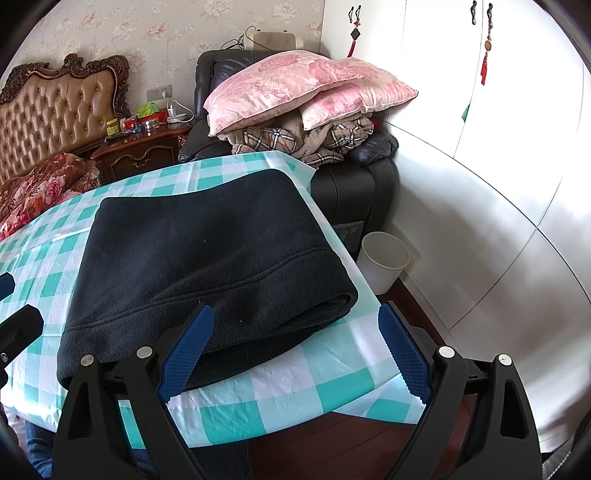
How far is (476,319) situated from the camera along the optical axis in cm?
66.0

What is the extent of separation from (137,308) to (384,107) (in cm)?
99.5

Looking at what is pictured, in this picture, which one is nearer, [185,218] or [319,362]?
[319,362]

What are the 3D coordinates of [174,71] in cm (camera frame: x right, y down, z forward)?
(-78.7, -111.4, 97.8)

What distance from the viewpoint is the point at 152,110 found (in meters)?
1.01

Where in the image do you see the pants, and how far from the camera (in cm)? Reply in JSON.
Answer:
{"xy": [207, 255], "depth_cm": 20.9}

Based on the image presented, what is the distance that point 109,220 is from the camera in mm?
242

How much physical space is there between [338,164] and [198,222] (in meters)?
0.76

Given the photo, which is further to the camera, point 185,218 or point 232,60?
point 232,60

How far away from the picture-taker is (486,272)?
0.61m

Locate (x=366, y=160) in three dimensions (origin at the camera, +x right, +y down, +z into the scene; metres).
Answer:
(0.288, -0.356, 0.877)

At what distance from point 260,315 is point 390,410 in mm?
252

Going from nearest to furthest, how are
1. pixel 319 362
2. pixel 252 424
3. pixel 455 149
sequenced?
pixel 252 424, pixel 319 362, pixel 455 149

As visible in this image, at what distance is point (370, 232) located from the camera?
3.419ft

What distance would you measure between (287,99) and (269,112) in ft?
0.24

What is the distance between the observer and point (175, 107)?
1026mm

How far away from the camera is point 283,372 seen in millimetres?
198

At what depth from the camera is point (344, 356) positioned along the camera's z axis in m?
0.21
